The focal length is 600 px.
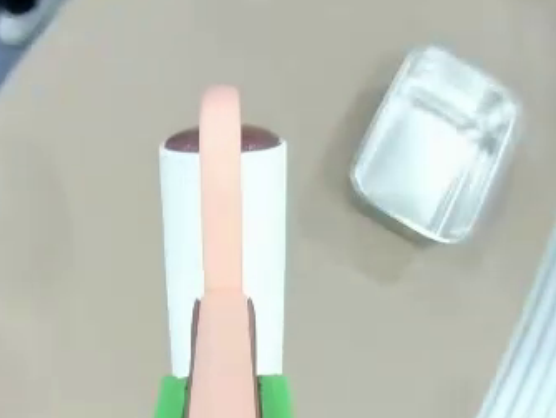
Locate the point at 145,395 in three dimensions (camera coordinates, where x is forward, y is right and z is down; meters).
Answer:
(0.524, -0.120, 0.171)

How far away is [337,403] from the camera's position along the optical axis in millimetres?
553

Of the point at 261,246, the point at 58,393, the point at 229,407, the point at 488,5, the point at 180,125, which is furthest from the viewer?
the point at 488,5

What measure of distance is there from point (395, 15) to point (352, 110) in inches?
5.50

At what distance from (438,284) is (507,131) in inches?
6.75

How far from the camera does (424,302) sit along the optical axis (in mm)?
590

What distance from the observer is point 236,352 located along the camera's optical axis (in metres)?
0.14

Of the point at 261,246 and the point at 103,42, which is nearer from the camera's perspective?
the point at 261,246

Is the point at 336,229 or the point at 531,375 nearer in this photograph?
the point at 336,229

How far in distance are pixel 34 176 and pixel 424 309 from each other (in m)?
0.41

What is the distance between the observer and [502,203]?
0.63 meters

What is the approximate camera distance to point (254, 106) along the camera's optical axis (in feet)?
2.00

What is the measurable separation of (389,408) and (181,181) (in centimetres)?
44.9

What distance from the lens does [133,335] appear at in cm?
53.5

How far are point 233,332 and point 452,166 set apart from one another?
20.98 inches

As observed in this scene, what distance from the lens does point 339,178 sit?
0.60 meters

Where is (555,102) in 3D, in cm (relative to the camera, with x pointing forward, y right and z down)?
(67.9, 34.0, -13.4)

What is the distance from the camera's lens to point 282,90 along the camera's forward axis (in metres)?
0.62

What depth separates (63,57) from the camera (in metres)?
0.59

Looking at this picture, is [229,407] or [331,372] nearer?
[229,407]

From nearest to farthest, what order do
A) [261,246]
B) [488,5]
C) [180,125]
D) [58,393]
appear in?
[261,246] < [58,393] < [180,125] < [488,5]

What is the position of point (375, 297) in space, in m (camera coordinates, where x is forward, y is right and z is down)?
(0.583, 0.097, 0.086)

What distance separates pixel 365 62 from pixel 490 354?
0.34 meters
